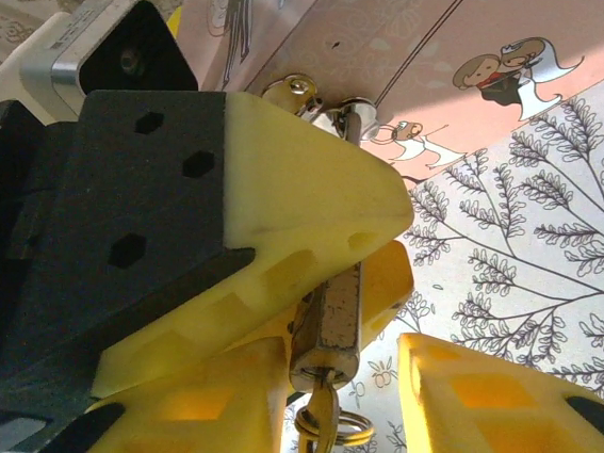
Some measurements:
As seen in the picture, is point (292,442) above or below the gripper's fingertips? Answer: below
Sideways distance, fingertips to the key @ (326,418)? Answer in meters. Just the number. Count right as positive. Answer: -0.003
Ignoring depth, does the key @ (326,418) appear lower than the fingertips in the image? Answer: yes
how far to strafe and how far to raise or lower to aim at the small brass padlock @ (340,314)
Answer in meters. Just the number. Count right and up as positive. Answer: [-0.001, 0.020]
